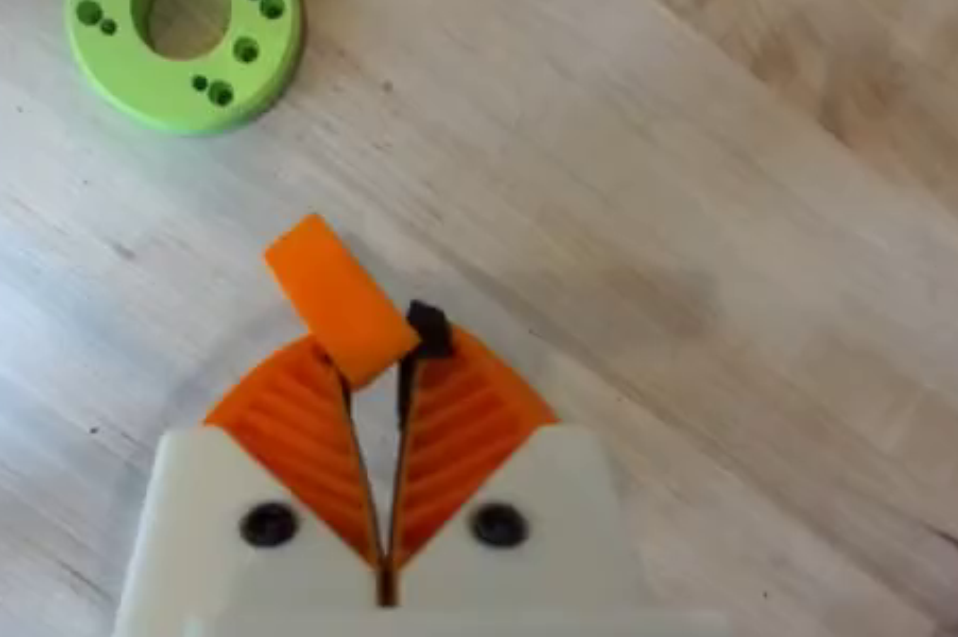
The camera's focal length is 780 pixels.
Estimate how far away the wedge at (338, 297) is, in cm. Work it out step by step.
Actual span: about 2.0 cm
Edges: (306, 325), (369, 273)
Span in pixels = sqrt((369 - 306)^2 + (325 - 273)^2) = 82 px
Depth = focal length * actual span / span in pixels = 780 * 2.0 / 82 = 19.0 cm
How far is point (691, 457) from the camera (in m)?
0.348
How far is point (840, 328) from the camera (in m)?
0.351
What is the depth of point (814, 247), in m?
0.350
